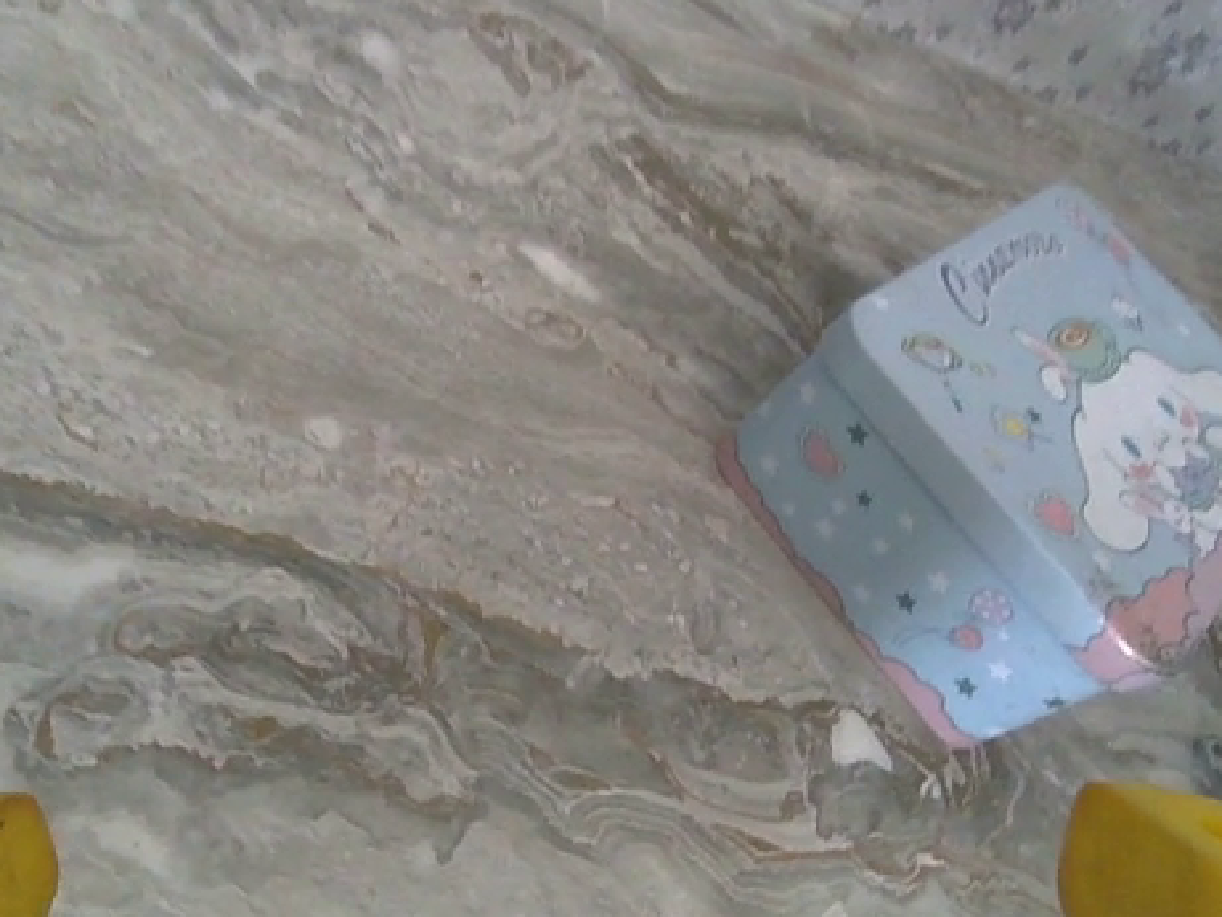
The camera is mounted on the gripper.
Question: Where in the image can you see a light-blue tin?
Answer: (x=1029, y=470)

